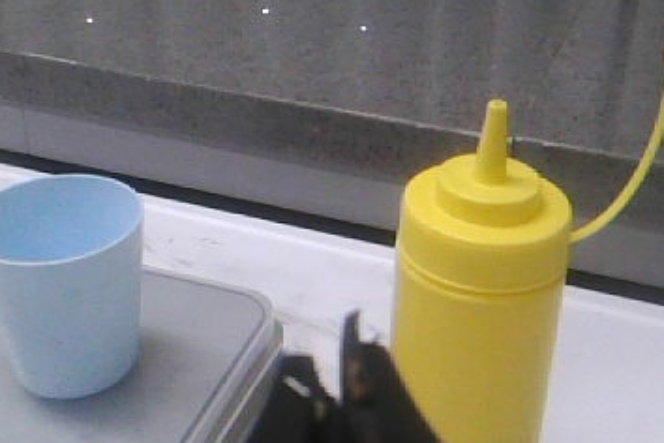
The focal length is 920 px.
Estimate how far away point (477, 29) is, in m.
0.71
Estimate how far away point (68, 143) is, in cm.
67.9
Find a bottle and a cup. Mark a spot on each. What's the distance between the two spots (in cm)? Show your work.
Bottle: pixel (484, 237), depth: about 30.9 cm
Cup: pixel (51, 239), depth: about 42.7 cm
Gap across the image: about 17.9 cm
Depth gap = 42.7 - 30.9 = 11.8 cm
Total distance = sqrt(gap across the image^2 + depth gap^2) = sqrt(17.9^2 + 11.8^2) = 21.4 cm
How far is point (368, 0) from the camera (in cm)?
77.2
